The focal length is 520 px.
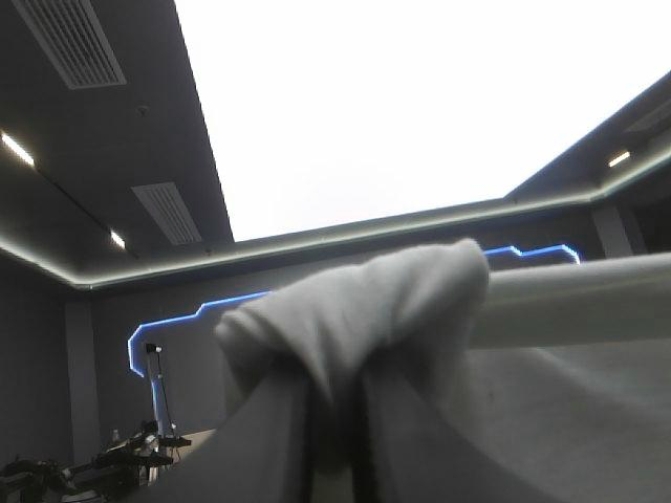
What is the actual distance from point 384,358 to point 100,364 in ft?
10.467

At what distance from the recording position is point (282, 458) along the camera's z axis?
6.7 centimetres

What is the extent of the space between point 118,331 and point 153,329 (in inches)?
7.34

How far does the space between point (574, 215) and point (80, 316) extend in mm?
2979

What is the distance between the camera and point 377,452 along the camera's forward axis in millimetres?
69

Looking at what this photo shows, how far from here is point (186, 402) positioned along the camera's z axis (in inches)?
110.29

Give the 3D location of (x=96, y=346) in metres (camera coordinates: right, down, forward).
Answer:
(-1.320, 0.681, 2.948)

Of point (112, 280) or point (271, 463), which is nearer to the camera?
point (271, 463)

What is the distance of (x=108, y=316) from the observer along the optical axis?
3026 mm

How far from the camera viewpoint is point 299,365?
95mm

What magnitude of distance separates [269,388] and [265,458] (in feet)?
0.066

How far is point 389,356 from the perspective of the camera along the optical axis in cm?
9.9

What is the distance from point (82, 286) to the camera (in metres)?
3.035

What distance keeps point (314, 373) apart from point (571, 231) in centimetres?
339.2

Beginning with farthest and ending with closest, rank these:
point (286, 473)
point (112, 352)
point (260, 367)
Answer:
point (112, 352)
point (260, 367)
point (286, 473)

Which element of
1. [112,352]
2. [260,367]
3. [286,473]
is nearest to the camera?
[286,473]

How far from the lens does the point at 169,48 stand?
1.528 metres

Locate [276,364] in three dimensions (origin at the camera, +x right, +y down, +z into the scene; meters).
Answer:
(-0.010, 0.026, 0.096)

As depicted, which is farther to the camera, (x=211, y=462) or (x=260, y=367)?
(x=260, y=367)

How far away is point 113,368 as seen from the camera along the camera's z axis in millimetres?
2918

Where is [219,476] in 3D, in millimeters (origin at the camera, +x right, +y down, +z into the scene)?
(-13, 30, 63)

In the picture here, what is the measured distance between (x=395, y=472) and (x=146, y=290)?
3280 mm

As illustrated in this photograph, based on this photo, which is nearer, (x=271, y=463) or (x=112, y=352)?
(x=271, y=463)
